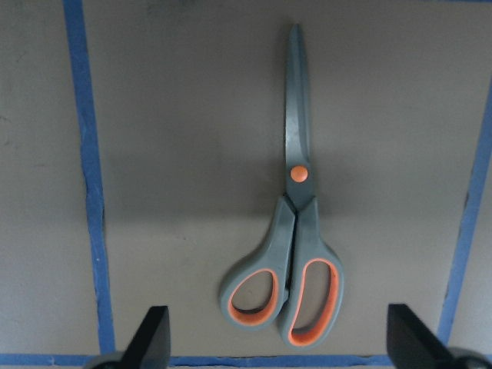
[request] In the image, to point at the blade at pixel (301, 192), up or down for the end effector?
[reply] up
[request] How far ahead along the tool axis is the blade at pixel (301, 192) from the TCP?
[reply] 5.9 cm
[request] am I lined up on the scissors to within 5 cm
[reply] yes
[request] left/right distance from the fingertips to the blade at pixel (301, 192)
[reply] 2.0 cm to the right
[request] Could you estimate how far the scissors is from the camera?
[reply] 22.5 cm
